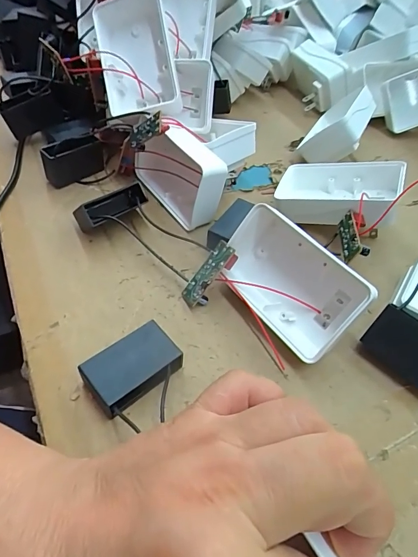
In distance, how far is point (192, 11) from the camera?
32.8cm

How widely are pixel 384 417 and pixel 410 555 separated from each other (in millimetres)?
61

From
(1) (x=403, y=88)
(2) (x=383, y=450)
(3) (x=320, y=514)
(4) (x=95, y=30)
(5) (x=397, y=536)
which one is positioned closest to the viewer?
(3) (x=320, y=514)

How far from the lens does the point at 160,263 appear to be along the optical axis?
26.1 cm

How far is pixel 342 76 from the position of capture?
1.290 ft

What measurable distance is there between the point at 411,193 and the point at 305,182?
4.13 inches

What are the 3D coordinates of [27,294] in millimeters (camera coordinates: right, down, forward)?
(-119, 10, 240)

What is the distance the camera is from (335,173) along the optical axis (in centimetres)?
30.5

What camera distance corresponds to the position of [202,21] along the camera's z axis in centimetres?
31.8

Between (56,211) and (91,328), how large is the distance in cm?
12.0

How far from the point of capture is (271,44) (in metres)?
0.436

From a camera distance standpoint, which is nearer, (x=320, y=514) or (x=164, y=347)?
(x=320, y=514)

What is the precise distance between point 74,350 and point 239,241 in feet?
0.401

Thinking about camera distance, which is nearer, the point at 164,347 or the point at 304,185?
the point at 164,347

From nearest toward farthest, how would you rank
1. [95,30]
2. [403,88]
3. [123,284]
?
[123,284]
[95,30]
[403,88]

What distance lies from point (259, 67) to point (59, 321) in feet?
1.126

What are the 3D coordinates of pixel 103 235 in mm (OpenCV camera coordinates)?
(-79, -32, 276)

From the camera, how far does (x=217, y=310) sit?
24.1 cm

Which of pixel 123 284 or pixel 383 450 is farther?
pixel 123 284

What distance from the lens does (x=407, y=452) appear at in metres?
0.191

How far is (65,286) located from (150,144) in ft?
0.409

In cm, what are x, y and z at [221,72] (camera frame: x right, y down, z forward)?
(1.3, -21.6, 38.5)

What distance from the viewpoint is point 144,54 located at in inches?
11.97
